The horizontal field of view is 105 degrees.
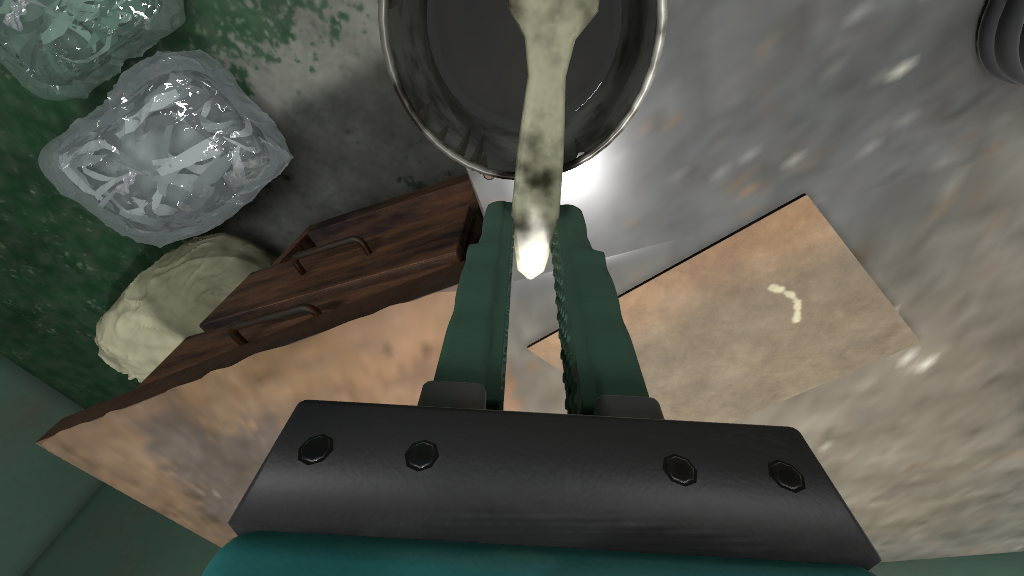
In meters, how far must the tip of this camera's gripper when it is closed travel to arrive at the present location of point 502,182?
0.09

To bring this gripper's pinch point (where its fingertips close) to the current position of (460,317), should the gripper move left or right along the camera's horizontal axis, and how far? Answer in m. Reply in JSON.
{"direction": "left", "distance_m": 0.022}

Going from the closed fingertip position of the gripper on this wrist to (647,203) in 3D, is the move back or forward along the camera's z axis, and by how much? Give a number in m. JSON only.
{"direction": "forward", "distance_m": 0.088}

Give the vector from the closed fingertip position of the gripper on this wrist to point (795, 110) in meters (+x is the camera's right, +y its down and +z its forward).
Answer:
(0.147, -0.070, 0.053)

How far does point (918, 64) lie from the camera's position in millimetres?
204

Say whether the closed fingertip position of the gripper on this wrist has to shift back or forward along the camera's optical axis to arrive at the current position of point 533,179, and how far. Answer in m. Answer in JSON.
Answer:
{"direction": "back", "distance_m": 0.026}

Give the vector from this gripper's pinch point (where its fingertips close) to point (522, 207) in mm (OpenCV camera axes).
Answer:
(-5, -2, -20)

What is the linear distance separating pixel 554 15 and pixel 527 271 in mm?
86

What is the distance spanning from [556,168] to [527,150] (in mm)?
12

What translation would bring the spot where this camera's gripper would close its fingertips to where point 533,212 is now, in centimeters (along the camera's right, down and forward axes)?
(-0.1, 0.0, -1.9)

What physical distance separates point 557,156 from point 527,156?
0.033 ft

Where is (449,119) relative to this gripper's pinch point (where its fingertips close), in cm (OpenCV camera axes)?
(-3.5, -4.4, 0.3)

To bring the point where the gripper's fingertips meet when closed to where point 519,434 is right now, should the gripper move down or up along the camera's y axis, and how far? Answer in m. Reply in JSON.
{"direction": "down", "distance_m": 0.050}

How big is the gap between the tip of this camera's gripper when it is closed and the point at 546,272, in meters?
0.12

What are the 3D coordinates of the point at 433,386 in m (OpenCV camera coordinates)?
(-0.015, 0.019, 0.077)

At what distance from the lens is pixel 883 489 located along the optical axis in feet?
1.47

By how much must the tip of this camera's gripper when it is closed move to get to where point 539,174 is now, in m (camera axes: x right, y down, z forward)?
(0.001, -0.012, -0.027)

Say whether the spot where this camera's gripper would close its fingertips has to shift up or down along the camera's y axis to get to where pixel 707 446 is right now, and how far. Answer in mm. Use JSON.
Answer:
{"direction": "down", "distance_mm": 52}

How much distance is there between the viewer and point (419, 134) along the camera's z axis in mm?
780

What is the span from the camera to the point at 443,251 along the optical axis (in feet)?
1.72
